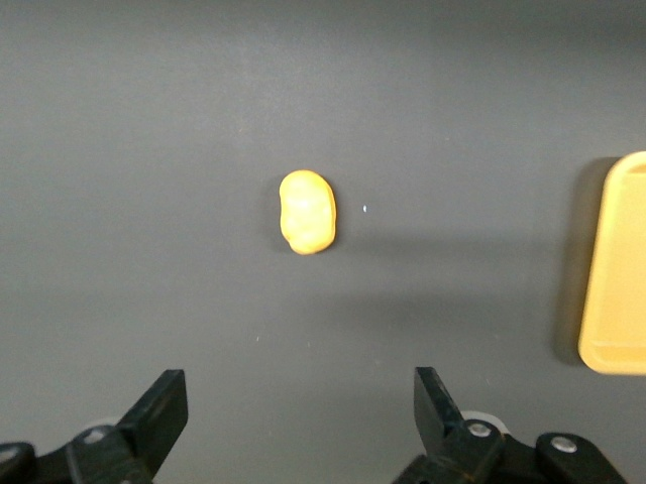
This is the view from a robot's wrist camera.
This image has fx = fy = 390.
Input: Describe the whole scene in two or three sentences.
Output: A small, smooth yellow lump sits on a plain grey surface. Part of a yellow tray-like object with rounded corners is visible at the right edge. Two black gripper fingers reach in from the bottom of the view.
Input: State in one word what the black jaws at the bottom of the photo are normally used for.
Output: Gripping
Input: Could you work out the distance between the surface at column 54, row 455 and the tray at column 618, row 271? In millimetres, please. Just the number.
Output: 559
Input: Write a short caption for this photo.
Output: Yellow objects on a grey surface
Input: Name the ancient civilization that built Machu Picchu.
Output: The Inca
